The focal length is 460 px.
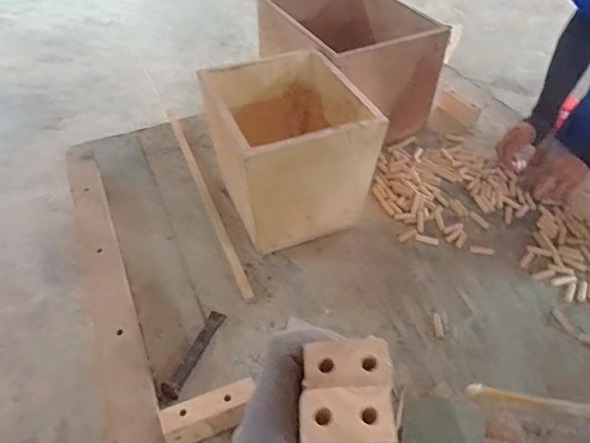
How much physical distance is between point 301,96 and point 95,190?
42.3 cm

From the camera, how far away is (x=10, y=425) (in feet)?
4.79

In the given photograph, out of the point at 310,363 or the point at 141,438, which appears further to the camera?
the point at 141,438

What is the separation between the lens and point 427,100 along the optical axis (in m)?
0.99

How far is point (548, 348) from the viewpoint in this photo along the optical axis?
67.5 centimetres

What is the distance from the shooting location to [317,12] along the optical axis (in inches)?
42.98

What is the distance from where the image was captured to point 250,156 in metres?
0.63

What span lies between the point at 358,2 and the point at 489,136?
44.2 centimetres

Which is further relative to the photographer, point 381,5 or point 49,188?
point 49,188

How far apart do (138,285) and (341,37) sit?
0.74 meters

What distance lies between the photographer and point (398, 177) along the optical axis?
0.94 m

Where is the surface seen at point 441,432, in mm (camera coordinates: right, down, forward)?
(176, 253, 558)

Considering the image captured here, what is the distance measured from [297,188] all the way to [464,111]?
1.963 feet

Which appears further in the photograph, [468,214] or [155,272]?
[468,214]

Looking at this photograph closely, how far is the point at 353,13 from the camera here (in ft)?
3.62

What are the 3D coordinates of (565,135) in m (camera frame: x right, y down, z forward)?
(0.580, -0.184, 0.993)

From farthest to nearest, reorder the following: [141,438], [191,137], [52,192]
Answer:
[52,192], [191,137], [141,438]

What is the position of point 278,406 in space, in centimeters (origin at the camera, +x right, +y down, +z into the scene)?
(-0.9, 10.5, 26.3)

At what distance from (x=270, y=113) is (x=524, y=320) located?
55.7cm

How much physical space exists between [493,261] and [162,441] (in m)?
0.59

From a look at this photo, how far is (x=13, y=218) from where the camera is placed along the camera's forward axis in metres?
1.99

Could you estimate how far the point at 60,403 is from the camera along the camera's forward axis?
58.53 inches

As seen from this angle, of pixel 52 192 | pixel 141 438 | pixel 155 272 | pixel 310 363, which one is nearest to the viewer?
pixel 310 363
